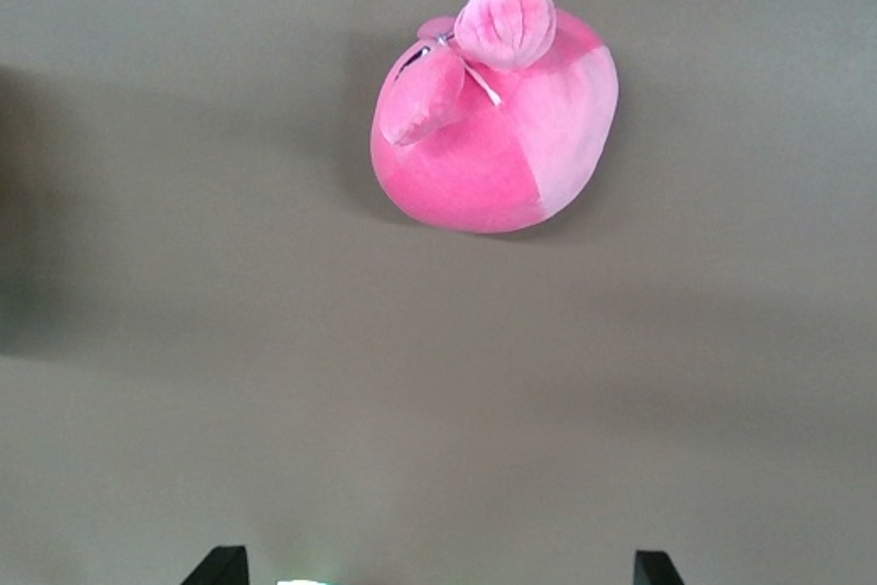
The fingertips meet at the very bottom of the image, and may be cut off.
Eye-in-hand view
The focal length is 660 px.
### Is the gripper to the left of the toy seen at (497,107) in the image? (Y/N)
Y

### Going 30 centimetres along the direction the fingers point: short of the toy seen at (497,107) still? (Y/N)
N

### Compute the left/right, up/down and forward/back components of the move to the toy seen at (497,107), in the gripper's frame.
1.6 centimetres to the right; 16.5 centimetres up; 24.9 centimetres forward

